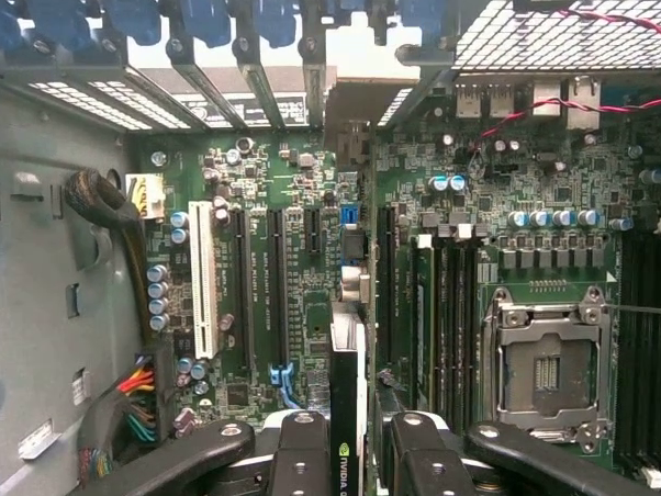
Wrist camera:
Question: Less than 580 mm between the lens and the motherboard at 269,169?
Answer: yes

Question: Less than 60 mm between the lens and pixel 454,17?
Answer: no

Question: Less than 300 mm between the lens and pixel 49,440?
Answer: yes

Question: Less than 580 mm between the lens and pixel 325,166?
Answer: yes

